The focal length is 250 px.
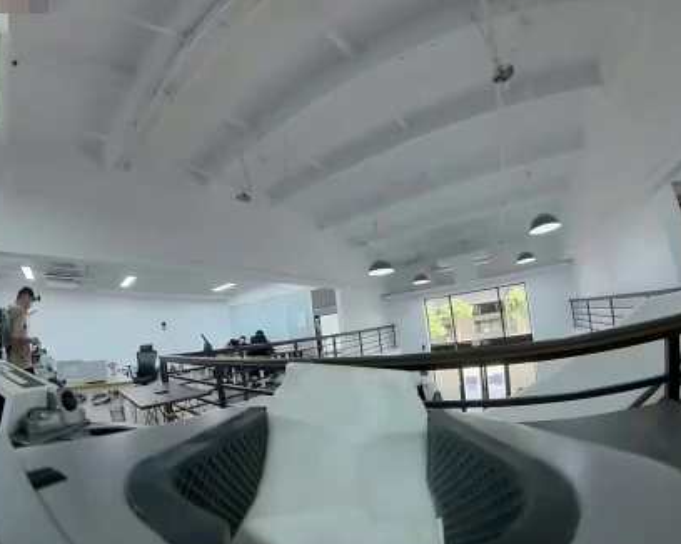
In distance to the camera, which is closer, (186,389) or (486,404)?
(486,404)

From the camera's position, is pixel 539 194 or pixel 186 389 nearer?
pixel 186 389

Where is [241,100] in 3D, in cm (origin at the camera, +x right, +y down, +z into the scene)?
(-119.6, -206.1, 264.7)

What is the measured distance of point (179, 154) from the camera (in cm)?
322.2

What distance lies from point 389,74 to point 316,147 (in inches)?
63.91

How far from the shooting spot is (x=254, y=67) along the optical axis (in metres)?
2.25

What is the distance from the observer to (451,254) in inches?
276.52

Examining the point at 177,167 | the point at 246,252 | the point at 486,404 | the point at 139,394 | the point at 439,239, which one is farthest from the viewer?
the point at 439,239

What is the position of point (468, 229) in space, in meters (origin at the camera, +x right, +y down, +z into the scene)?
(3.499, -1.206, 6.464)

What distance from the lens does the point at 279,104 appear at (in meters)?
2.81

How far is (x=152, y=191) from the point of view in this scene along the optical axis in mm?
3266

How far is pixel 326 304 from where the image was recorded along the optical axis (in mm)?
6424

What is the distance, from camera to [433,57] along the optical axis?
2283 millimetres

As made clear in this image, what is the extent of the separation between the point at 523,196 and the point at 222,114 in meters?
5.92

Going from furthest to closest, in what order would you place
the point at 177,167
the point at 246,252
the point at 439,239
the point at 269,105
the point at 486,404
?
the point at 439,239, the point at 246,252, the point at 177,167, the point at 269,105, the point at 486,404

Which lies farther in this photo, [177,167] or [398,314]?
[398,314]

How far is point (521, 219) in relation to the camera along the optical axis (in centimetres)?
568.5

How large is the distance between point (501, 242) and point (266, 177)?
6.42m

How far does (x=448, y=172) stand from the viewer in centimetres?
455.0

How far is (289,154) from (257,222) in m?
1.50

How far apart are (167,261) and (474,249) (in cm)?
736.5

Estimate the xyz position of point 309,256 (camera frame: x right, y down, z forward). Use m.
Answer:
(-0.706, -0.366, 5.751)

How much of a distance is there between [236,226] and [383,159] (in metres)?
2.85
